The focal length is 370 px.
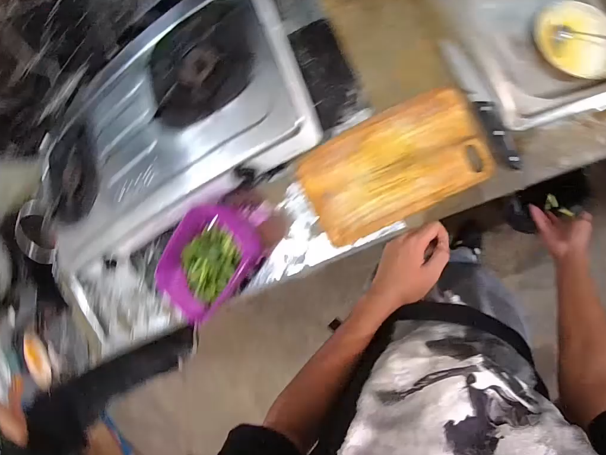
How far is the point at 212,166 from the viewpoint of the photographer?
0.599m

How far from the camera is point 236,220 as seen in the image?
719 mm

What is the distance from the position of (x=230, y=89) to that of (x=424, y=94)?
0.327 meters

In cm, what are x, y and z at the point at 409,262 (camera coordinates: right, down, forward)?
(13.7, 4.5, 45.6)

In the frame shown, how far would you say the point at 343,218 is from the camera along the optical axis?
636mm

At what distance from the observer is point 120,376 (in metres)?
2.219

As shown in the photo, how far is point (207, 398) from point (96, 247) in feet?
5.291

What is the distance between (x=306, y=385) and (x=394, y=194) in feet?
1.121

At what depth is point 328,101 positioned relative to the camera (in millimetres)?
635

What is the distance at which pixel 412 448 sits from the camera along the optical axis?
0.702ft

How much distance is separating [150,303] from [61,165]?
41.8 centimetres

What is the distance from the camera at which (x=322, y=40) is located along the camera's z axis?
63.6cm

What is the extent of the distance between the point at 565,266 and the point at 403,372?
0.342m

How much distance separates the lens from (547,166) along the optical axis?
0.505 meters

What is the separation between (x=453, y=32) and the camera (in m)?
0.544

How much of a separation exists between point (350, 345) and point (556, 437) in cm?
28.4

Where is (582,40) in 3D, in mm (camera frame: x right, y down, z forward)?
(550, -425, 528)

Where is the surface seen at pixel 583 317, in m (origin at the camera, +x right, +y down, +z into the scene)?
(0.368, 0.114, 0.369)
